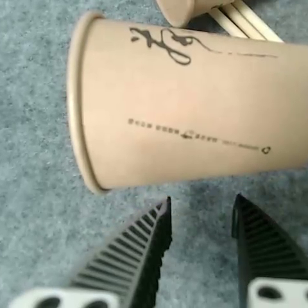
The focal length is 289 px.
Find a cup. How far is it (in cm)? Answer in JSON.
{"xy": [197, 103], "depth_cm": 9.2}
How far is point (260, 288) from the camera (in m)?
0.072
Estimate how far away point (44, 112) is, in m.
0.164
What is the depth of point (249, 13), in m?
0.156
